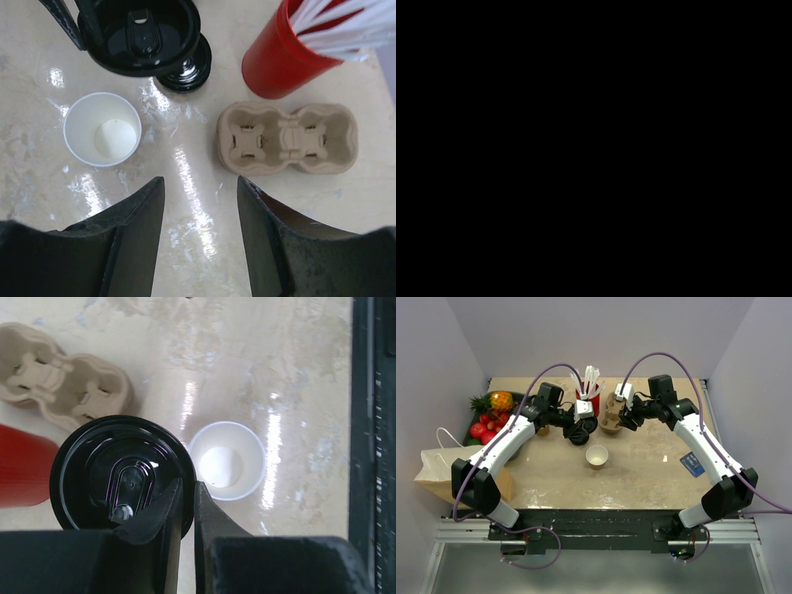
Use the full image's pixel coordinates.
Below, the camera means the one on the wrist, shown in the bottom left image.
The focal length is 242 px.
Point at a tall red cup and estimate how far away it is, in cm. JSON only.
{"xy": [22, 464], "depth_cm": 27.3}
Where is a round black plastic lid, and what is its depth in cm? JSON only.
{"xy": [120, 476], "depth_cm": 16.1}
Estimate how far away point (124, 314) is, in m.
0.403
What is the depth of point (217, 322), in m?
0.400
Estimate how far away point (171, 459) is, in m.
0.153
